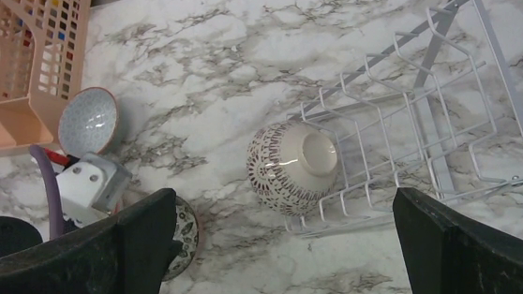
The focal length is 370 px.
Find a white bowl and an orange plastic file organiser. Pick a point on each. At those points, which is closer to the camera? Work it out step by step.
White bowl: pixel (292, 158), depth: about 38.0 cm
Orange plastic file organiser: pixel (44, 1), depth: about 61.6 cm
Depths: 38.0 < 61.6
Closer to the camera: white bowl
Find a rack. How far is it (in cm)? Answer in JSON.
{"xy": [427, 118], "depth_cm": 47.7}
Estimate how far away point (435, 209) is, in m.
0.114
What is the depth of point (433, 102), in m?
0.481
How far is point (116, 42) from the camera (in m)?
0.666
